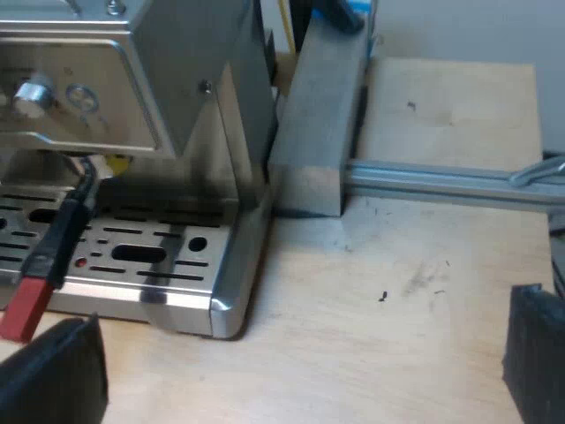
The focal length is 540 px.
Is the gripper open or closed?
Open
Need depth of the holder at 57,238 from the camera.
42 centimetres
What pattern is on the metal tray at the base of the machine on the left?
Rows of slots and holes
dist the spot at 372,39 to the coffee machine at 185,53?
48 centimetres
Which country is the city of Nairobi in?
Nairobi is in Kenya.
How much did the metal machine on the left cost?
Can't tell from the photo
